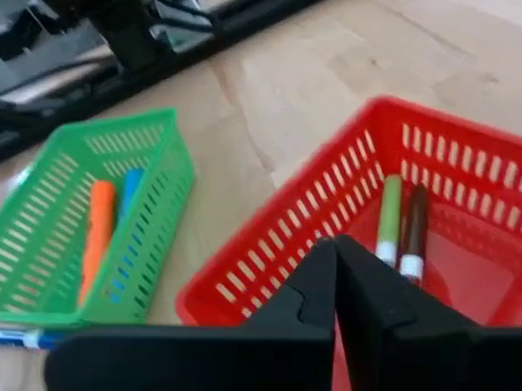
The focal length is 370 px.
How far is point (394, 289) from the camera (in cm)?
7.0
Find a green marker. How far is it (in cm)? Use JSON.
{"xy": [390, 218], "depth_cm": 20.1}
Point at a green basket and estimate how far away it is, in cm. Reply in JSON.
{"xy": [64, 224], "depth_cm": 27.0}
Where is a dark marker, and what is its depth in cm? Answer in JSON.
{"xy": [415, 224], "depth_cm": 19.6}
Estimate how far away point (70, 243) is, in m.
0.27
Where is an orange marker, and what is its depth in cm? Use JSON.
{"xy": [99, 236], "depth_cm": 25.6}
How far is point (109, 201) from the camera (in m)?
0.28
